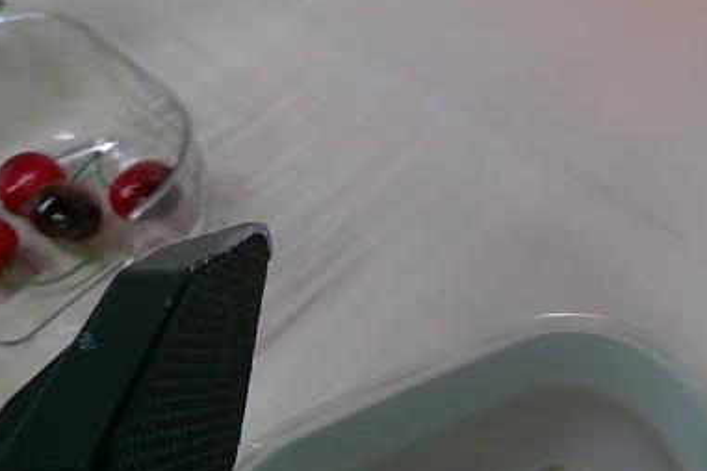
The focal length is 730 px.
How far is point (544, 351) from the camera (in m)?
0.210
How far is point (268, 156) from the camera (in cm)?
36.3
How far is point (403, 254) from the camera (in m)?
0.319
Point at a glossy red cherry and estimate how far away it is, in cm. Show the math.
Location: (141, 177)
Opposite edges: (112, 208), (159, 161)
Size in pixels = √((159 - 112)² + (208 - 161)²) = 66 px
True size ≈ 2.9 cm
Depth = focal length · true size / size in pixels = 730 · 2.9 / 66 = 32.1 cm
